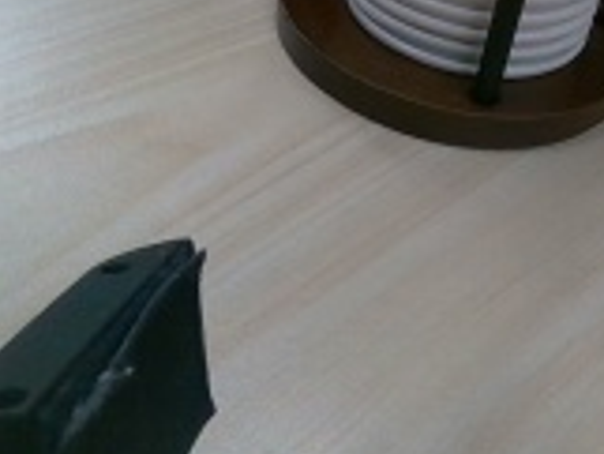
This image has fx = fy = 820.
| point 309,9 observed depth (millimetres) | 226 |
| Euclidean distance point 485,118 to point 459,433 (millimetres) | 85 |
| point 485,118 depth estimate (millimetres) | 200 |
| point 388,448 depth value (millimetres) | 145 |
